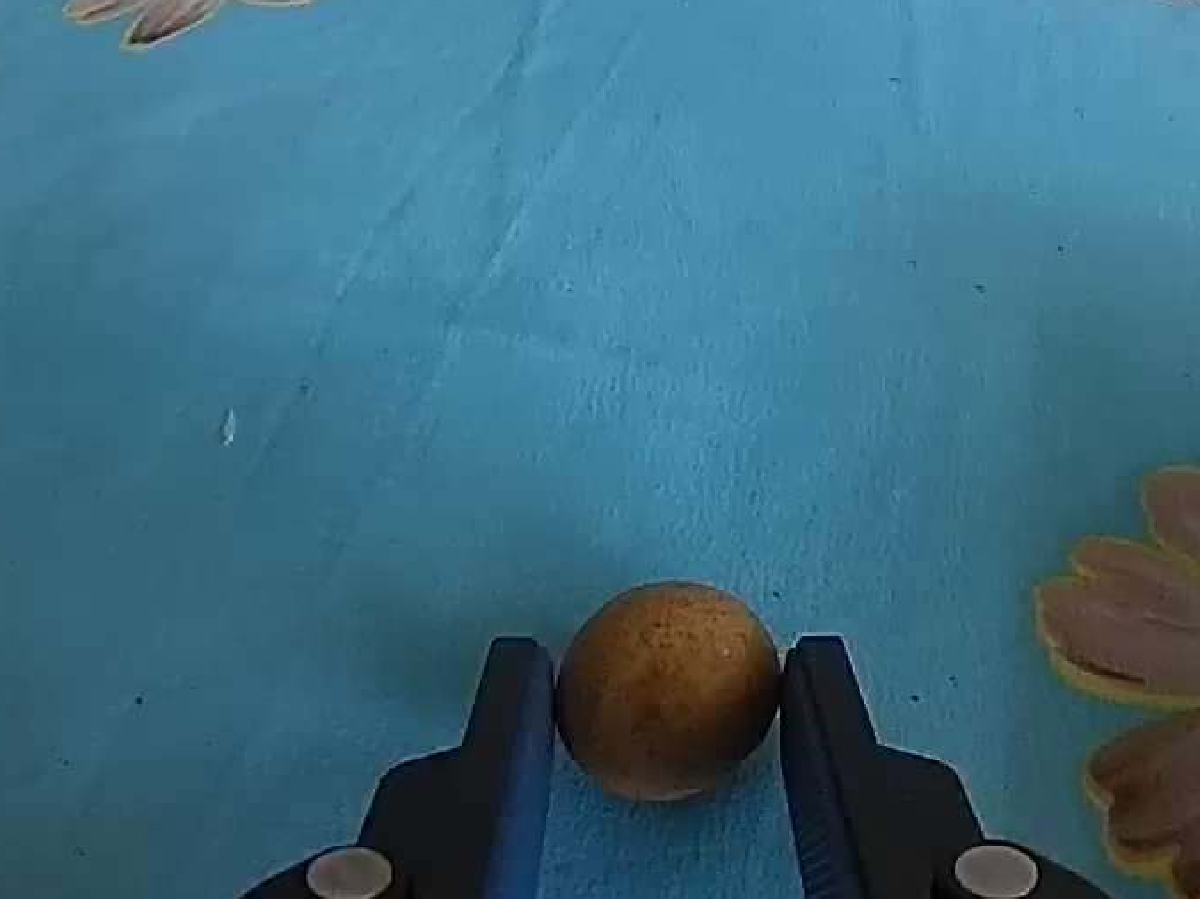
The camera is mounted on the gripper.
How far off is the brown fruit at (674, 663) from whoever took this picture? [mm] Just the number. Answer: 118
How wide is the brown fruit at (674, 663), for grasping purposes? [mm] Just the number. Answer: 26
